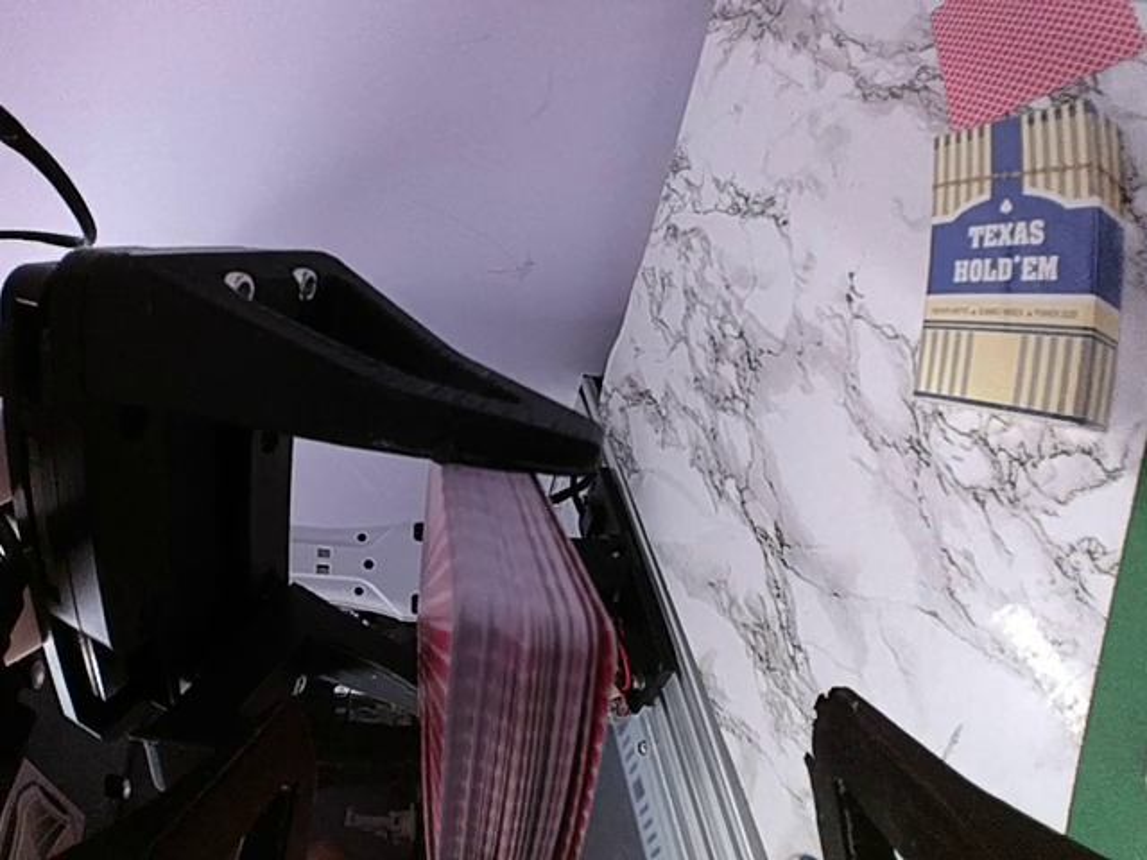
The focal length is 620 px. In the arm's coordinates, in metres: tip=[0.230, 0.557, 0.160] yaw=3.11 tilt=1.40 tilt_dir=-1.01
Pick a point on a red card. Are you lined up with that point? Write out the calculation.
Red card: at (1009, 52)
Going straight down, the gripper lands at: (1043, 669)
Gap right in the picture ≈ 0.085 m (measured parallel to the ground, though from here the point appears left of the landing spot)
Gap up in the picture ≈ 0.183 m
Picture right, in the arm's axes = (cos(yaw), sin(yaw)) = (cos(3.11), sin(3.11)) = (-1.000, 0.032)
Picture up, in the arm's axes = (-sin(yaw), cos(yaw)) = (-0.032, -1.000)
Move = gap right × picture right + gap up × picture up = 0.085 × (-1.000, 0.032) + 0.183 × (-0.032, -1.000) = (-0.091, -0.180) m
Target = tip + move = (0.230, 0.557) + (-0.091, -0.180) = (0.139, 0.377) m
Length of the move = √((-0.091)² + (-0.180)²) = 0.202 m
Lined up (within 0.02 m)? 0.202 ≥ 0.02, so no
